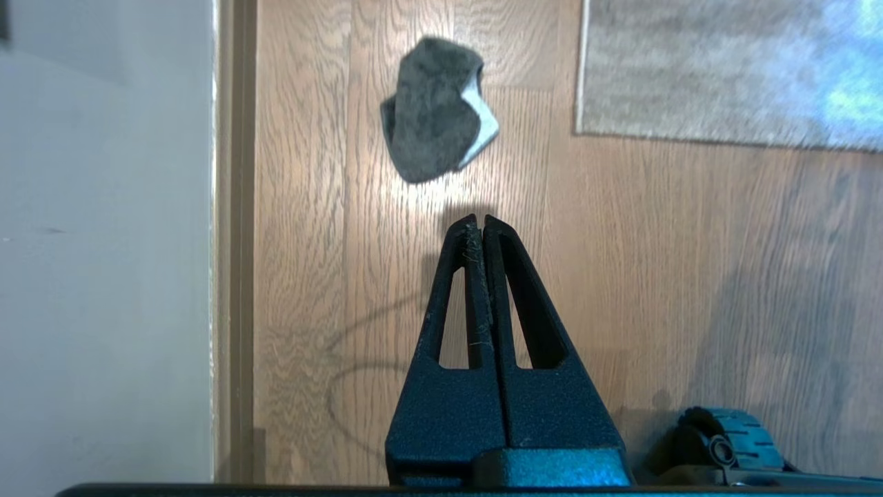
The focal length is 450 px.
Guess how far the cloth is from the lens.
Options: 34.1 centimeters | 53.3 centimeters
53.3 centimeters
will need to grip the cloth, how wide is it
Options: 37.1 centimeters | 12.5 centimeters | 21.5 centimeters | 7.2 centimeters
12.5 centimeters
